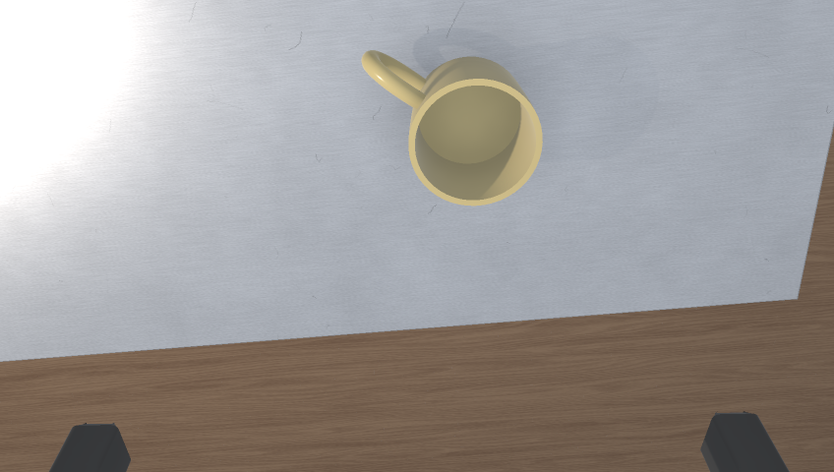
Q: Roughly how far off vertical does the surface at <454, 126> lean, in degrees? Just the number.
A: 90
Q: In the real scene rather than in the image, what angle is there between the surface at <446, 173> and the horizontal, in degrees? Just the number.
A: 88
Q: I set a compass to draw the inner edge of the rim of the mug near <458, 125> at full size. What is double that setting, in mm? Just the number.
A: 67
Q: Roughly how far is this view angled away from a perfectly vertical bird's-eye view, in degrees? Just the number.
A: 28
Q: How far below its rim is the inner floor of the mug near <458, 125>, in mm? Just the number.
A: 53
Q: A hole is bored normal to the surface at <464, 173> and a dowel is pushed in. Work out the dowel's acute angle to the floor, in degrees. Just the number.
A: 2
